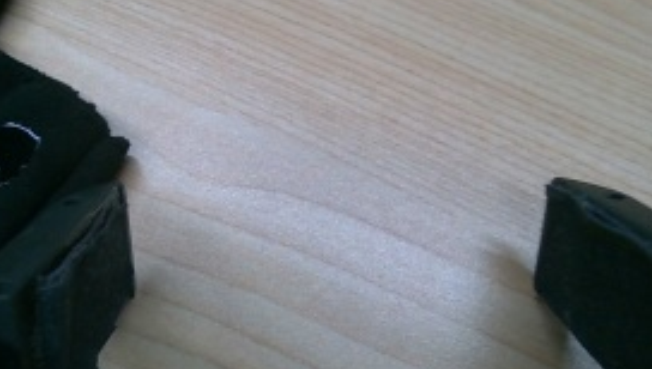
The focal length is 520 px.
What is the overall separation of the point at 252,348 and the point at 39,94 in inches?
2.71

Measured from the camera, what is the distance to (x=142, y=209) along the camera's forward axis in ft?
0.35

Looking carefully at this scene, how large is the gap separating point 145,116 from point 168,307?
0.151ft

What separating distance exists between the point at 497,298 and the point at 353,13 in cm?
8.0

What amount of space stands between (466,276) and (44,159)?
0.09m

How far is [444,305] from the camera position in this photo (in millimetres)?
103

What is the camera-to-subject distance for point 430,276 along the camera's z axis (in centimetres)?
10.5

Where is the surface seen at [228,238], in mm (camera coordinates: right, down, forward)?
(-20, 11, 106)

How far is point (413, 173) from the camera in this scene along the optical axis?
11.6cm

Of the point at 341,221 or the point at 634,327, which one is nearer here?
the point at 634,327

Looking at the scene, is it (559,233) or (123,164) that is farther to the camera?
(123,164)

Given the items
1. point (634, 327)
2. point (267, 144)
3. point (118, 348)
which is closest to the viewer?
point (634, 327)

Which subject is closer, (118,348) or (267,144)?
(118,348)

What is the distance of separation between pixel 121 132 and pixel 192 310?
45mm

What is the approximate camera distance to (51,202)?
98 millimetres

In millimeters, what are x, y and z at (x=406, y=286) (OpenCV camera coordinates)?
(16, 20, 104)

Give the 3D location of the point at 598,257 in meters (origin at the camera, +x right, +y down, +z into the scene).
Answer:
(0.039, 0.010, 0.077)

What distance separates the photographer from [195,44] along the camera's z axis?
0.13m

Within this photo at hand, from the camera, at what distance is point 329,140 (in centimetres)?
11.9

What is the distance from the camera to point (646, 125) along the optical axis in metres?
0.13

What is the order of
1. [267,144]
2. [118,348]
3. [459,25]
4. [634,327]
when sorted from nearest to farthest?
[634,327], [118,348], [267,144], [459,25]

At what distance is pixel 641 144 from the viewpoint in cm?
12.3

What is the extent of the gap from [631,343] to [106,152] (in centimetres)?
9.8
